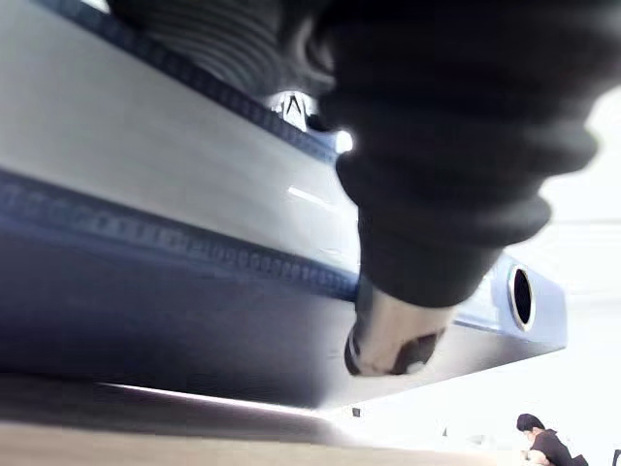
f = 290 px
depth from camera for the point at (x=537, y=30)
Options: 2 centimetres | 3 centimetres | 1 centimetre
3 centimetres
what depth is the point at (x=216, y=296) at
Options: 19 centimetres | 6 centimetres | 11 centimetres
6 centimetres
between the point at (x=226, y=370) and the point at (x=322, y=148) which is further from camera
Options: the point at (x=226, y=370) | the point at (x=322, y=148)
the point at (x=226, y=370)
